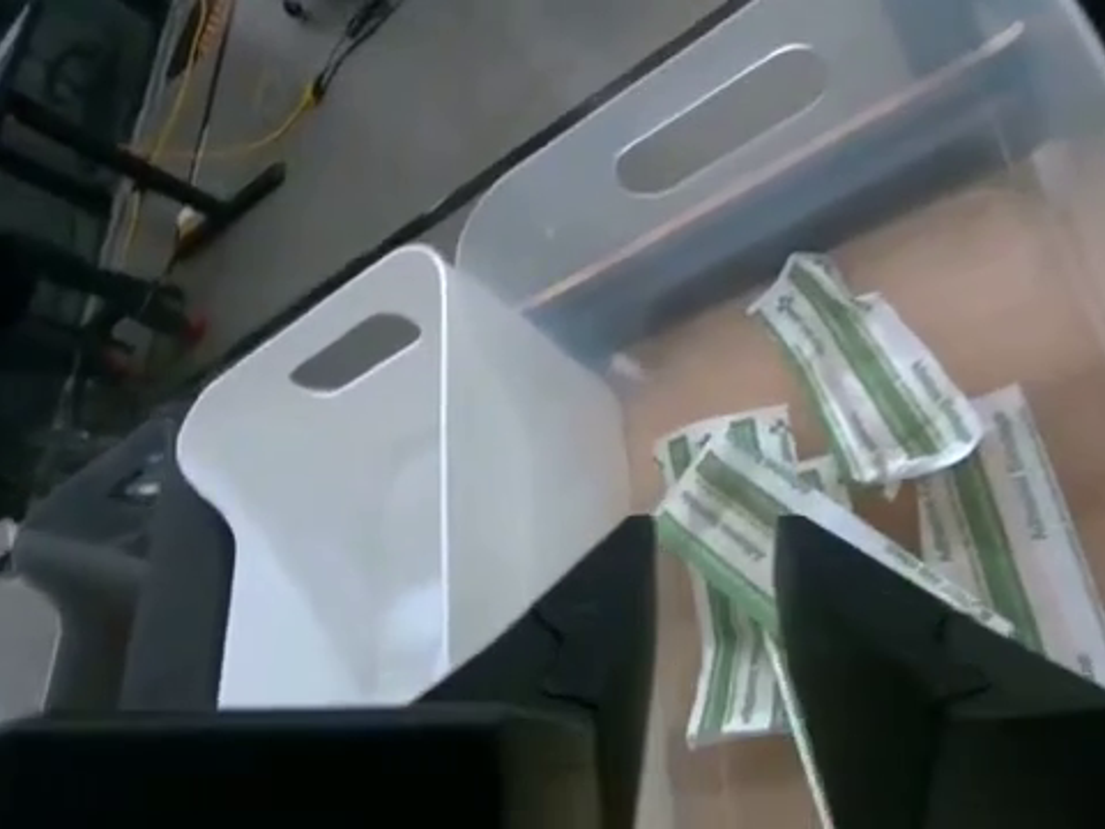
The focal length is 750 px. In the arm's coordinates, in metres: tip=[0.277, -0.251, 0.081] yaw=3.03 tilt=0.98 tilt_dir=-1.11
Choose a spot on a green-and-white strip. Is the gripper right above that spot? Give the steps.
Green-and-white strip: pixel (714, 604)
Where the gripper would land: (941, 620)
Gap right in the image ≈ -0.057 m
Gap up in the image ≈ 0.009 m
Image right, in the arm's axes = (cos(yaw), sin(yaw)) = (cos(3.03), sin(3.03)) = (-0.994, 0.111)
Image up, in the arm's axes = (-sin(yaw), cos(yaw)) = (-0.111, -0.994)
Move = gap right × image right + gap up × image up = -0.057 × (-0.994, 0.111) + 0.009 × (-0.111, -0.994) = (0.056, -0.015) m
Goal = tip + move = (0.277, -0.251) + (0.056, -0.015) = (0.333, -0.266) m
Distance to move = √(0.056² + (-0.015)²) = 0.058 m
Lined up (within 0.02 m)? 0.058 ≥ 0.02, so no
